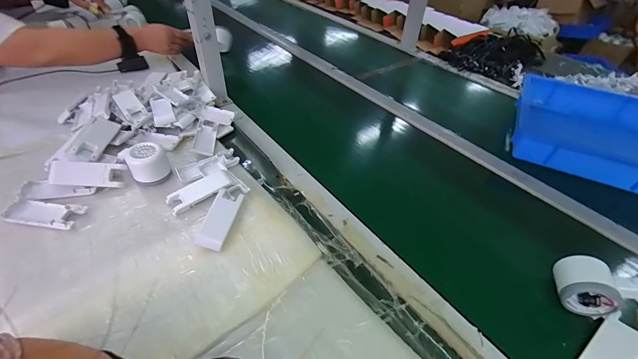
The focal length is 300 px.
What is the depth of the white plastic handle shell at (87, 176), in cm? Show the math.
Opposite edges: (50, 164), (126, 169)
Real size ≈ 12.4 cm
Size in pixels = √((126 − 50)² + (169 − 164)²) = 76 px
Distance from the camera = focal length × real size ÷ size in pixels = 300 × 12.4 ÷ 76 = 48.9 cm
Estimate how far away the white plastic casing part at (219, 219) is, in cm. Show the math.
Opposite edges: (229, 190), (202, 247)
Real size ≈ 9.1 cm
Size in pixels = √((229 − 202)² + (247 − 190)²) = 63 px
Distance from the camera = focal length × real size ÷ size in pixels = 300 × 9.1 ÷ 63 = 43.3 cm
